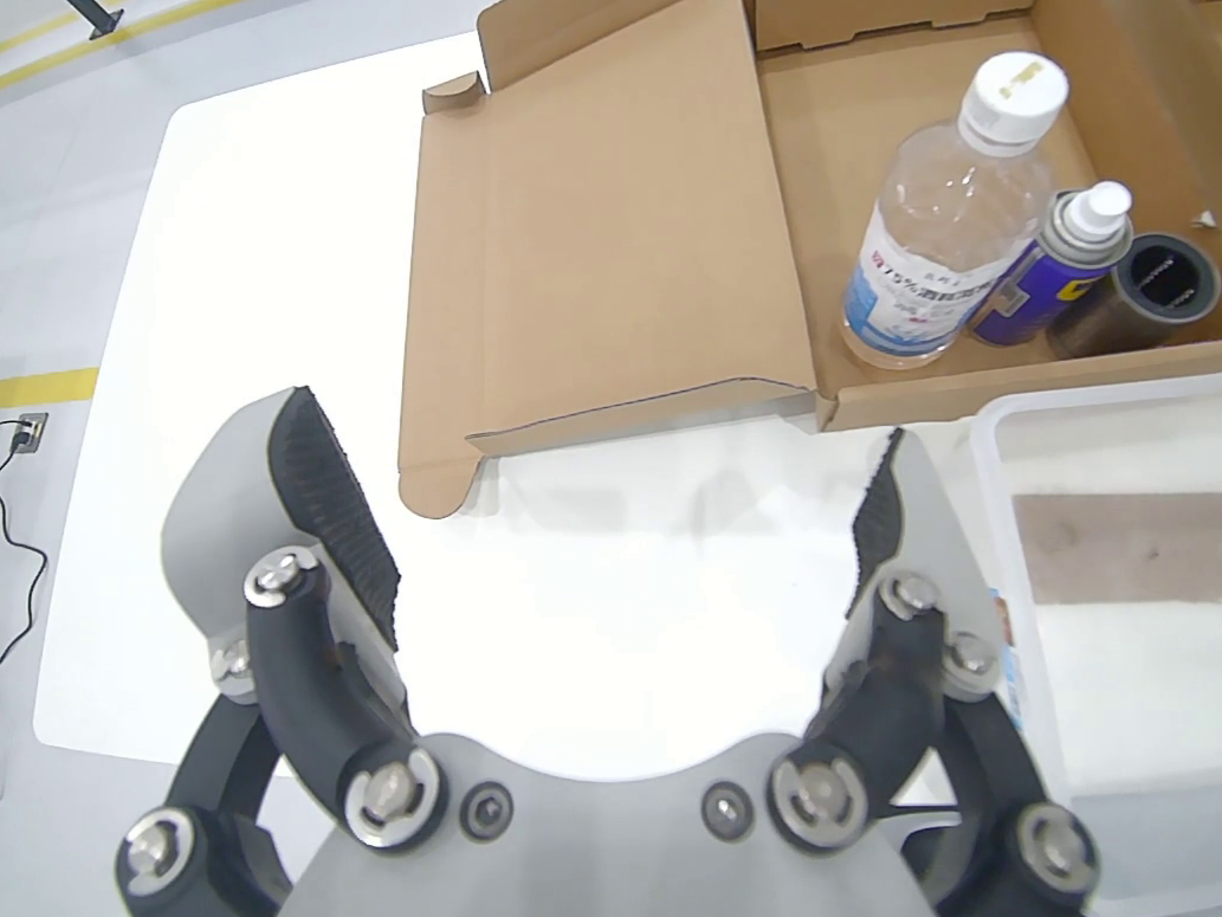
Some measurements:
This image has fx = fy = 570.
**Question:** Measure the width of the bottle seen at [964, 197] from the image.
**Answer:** Roughly 0.063 m.

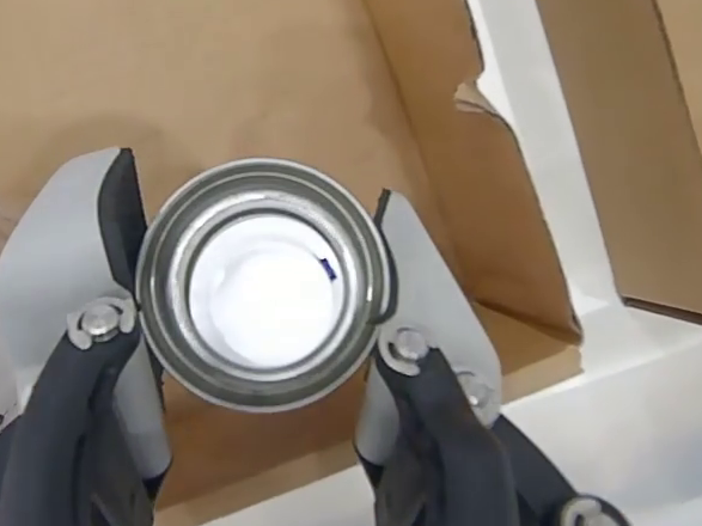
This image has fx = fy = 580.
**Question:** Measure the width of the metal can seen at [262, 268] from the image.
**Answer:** Roughly 0.047 m.

